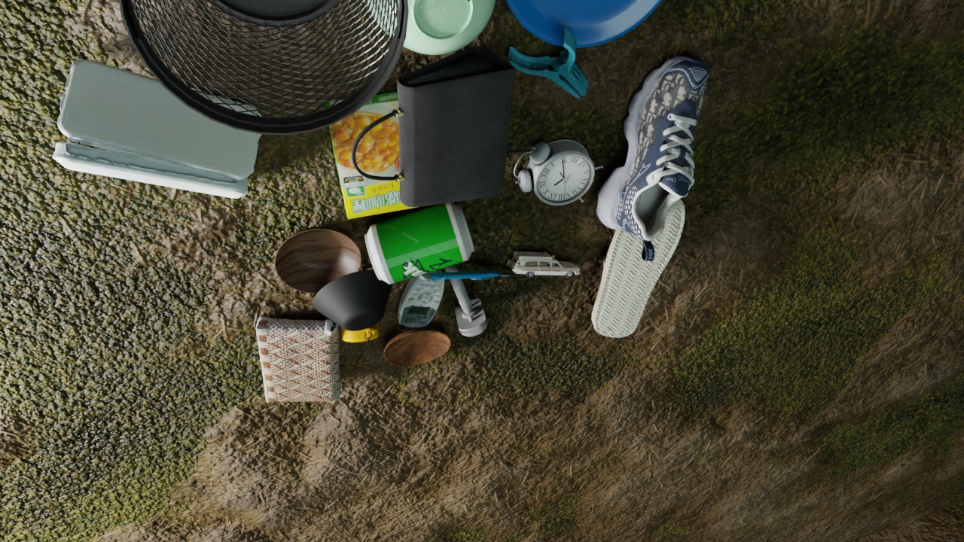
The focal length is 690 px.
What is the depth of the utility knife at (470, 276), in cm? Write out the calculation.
Edges: (421, 276), (509, 274)
Physical size across the line of sight ~ 13.5 cm
Size in the image = sqrt((509 - 421)**2 + (276 - 274)**2) = 88 px
Depth = focal length * physical size / size in the image = 690 * 13.5 / 88 = 105.9 cm
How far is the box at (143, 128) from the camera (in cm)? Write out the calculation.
Edges: (59, 111), (257, 151)
Physical size across the line of sight ~ 23.8 cm
Size in the image = sqrt((257 - 59)**2 + (151 - 111)**2) = 202 px
Depth = focal length * physical size / size in the image = 690 * 23.8 / 202 = 81.3 cm
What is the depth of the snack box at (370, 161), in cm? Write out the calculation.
Edges: (378, 94), (397, 211)
Physical size across the line of sight ~ 15.5 cm
Size in the image = sqrt((397 - 378)**2 + (211 - 94)**2) = 119 px
Depth = focal length * physical size / size in the image = 690 * 15.5 / 119 = 89.9 cm
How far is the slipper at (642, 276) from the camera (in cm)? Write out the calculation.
Edges: (679, 200), (610, 337)
Physical size across the line of sight ~ 25.1 cm
Size in the image = sqrt((679 - 610)**2 + (337 - 200)**2) = 153 px
Depth = focal length * physical size / size in the image = 690 * 25.1 / 153 = 113.2 cm
